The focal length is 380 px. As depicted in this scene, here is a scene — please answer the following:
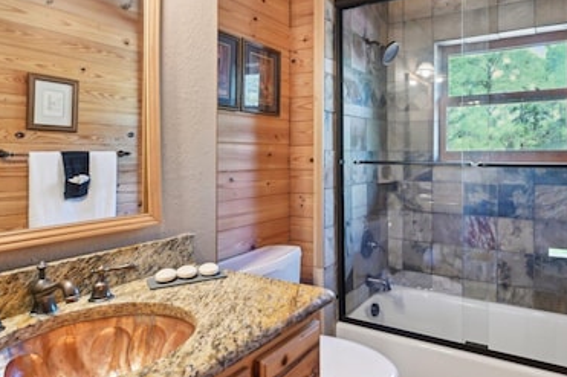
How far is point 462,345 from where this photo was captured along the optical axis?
6.27ft

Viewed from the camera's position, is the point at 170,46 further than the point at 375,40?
No

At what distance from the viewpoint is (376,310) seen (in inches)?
94.5

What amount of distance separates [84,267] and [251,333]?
579 mm

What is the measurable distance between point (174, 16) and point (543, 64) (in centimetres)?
219

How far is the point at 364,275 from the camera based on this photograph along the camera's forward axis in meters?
2.51

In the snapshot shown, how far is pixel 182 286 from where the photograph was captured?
1.23 meters

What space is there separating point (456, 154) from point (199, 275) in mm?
1981

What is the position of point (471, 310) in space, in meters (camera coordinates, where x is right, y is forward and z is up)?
(1.12, 2.17, -0.72)

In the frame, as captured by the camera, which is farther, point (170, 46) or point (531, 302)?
point (531, 302)

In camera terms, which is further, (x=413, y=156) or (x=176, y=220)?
(x=413, y=156)

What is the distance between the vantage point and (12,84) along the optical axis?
1078 millimetres

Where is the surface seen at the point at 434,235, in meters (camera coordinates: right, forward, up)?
(1.10, 2.64, -0.34)

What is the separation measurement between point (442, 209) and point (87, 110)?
2239 millimetres

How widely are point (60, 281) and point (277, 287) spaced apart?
1.88ft

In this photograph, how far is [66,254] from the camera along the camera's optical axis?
119 centimetres

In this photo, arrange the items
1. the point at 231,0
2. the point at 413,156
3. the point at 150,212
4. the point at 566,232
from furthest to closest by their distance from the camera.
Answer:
the point at 413,156 → the point at 566,232 → the point at 231,0 → the point at 150,212

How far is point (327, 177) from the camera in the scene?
2207mm

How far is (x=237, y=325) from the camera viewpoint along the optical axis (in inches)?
36.7

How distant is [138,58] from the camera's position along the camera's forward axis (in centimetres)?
130

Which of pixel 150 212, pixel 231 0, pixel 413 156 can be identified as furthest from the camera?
pixel 413 156

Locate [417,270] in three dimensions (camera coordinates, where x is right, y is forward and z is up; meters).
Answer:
(0.98, 2.67, -0.59)

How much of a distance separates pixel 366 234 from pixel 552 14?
1.83 m
